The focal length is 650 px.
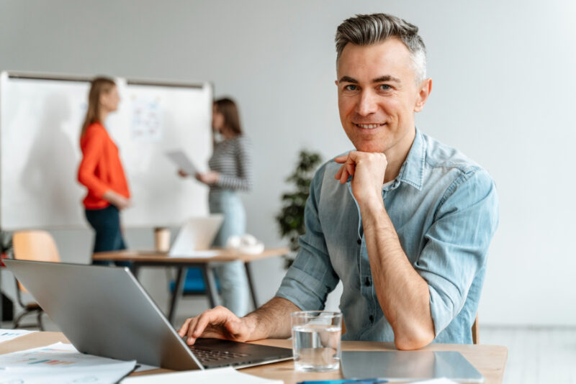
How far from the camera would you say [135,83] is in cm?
537

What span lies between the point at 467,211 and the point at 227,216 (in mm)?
3300

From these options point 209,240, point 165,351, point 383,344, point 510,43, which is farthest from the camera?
point 510,43

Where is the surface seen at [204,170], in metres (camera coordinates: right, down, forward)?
(-0.70, -0.18, 5.45)

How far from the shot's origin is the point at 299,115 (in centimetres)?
538

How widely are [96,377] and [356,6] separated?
15.6 feet

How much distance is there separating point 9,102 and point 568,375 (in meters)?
4.33

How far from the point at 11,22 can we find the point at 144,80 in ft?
4.30

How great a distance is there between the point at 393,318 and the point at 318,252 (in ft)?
1.36

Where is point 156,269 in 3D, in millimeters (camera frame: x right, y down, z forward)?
(-1134, 668, 5617)

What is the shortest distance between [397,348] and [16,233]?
10.5 feet

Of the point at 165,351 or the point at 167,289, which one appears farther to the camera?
the point at 167,289

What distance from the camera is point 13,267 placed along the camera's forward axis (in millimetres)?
1063

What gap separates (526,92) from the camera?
4.85m

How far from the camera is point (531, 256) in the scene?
484 centimetres

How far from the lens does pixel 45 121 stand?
5.16 metres

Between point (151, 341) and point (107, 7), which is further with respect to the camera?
point (107, 7)

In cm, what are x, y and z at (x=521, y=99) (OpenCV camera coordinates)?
(174, -69, 486)

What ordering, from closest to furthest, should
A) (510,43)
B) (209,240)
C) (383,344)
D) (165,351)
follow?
(165,351), (383,344), (209,240), (510,43)

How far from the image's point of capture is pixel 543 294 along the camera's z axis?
482 cm

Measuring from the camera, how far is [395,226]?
4.63ft

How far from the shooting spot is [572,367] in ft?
11.9
